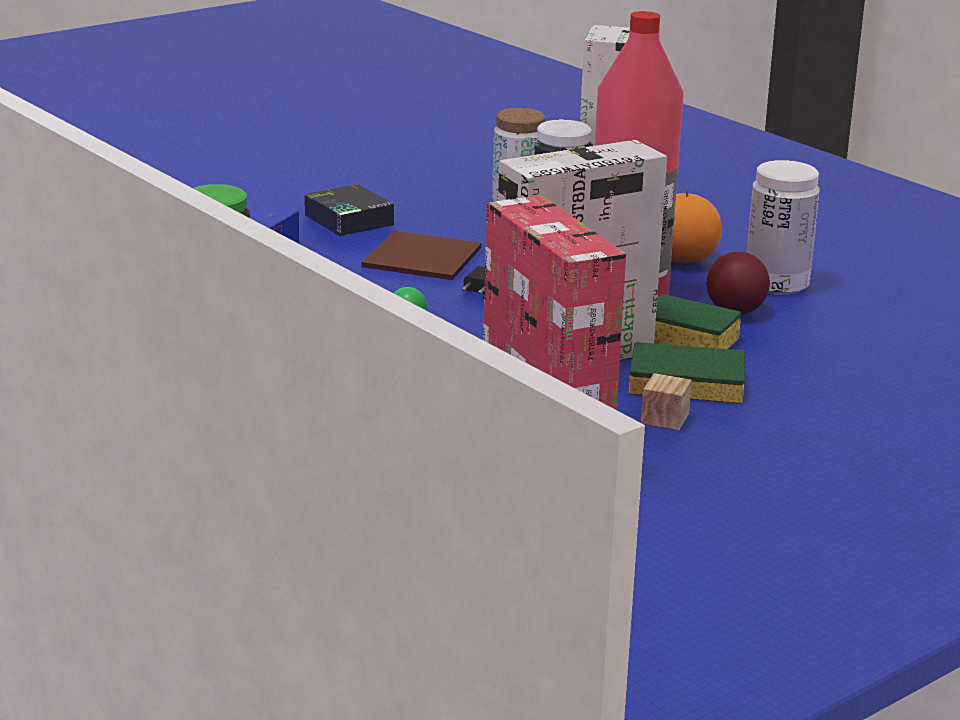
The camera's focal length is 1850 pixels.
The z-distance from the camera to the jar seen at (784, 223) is 1.97 m.
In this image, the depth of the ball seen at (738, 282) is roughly 1.92 m.
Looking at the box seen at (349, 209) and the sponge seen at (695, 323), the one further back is the box.
